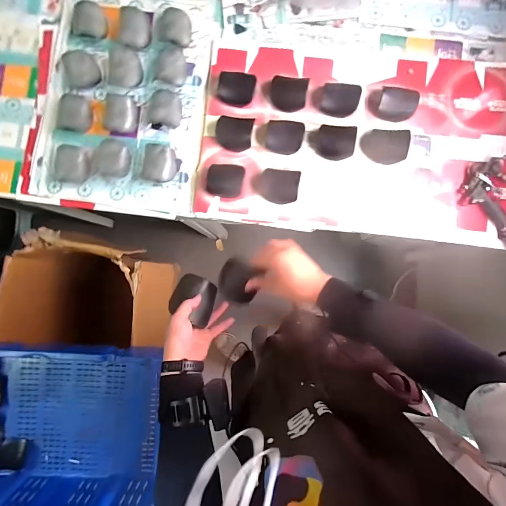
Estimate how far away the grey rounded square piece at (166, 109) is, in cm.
77.5
